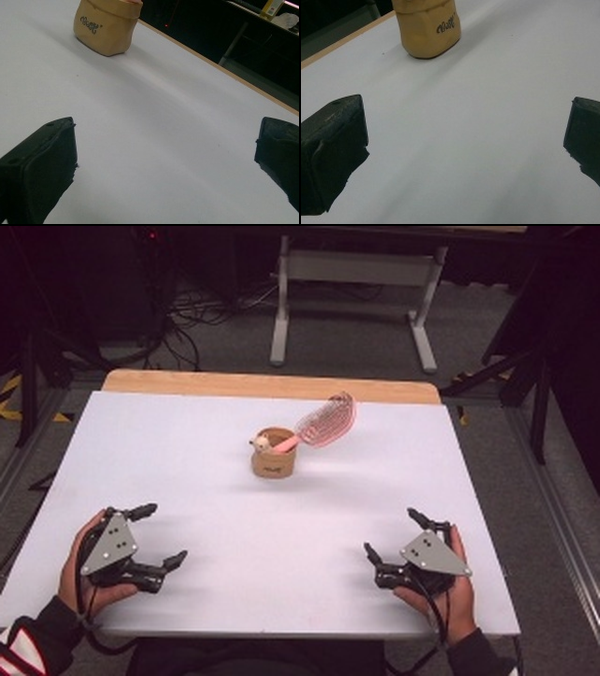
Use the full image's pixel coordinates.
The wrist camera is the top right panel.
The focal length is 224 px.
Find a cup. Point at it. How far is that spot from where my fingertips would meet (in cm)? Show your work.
Where the fingertips would meet: pixel (470, 119), depth ≈ 11.2 cm
Cup: pixel (428, 23), depth ≈ 26.3 cm
Forward = object depth − fingertip depth = 26.3 − 11.2 = 15.1 cm
Right of the fingertips ≈ -3.6 cm
Down from the fingertips ≈ -11.1 cm
Total distance = √(forward² + right² + down²) = √(15.1² + (-3.6)² + (-11.1)²) = 19.1 cm
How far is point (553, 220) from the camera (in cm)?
12.5
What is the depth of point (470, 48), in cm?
29.3
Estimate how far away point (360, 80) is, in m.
0.29
